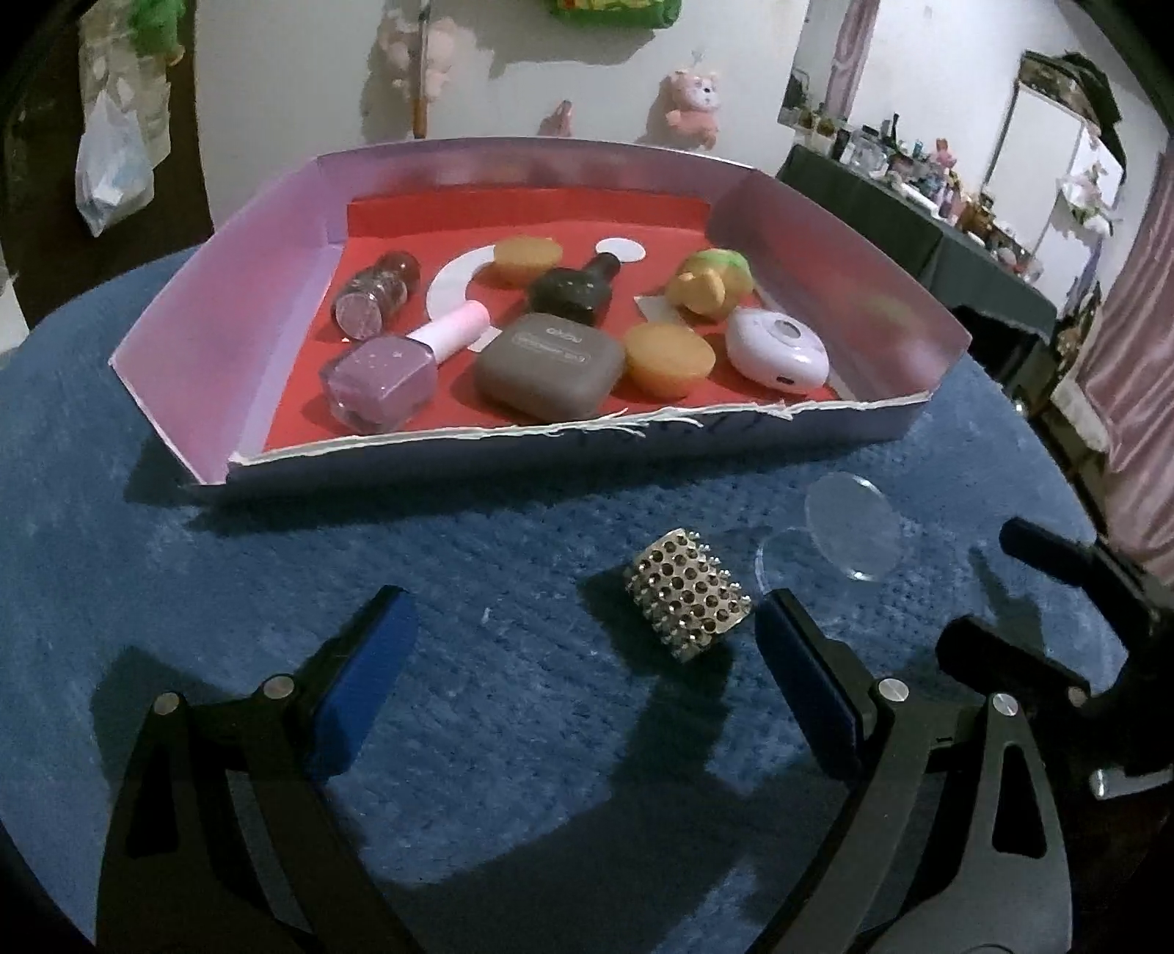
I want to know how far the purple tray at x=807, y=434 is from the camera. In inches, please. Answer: 6.1 inches.
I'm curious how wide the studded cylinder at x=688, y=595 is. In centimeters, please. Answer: 2.4 centimeters.
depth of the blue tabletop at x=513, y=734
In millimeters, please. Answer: 97 millimeters.
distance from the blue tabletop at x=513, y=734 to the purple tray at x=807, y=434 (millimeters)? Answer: 141 millimeters.
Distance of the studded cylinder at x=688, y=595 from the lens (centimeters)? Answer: 10.9 centimeters.
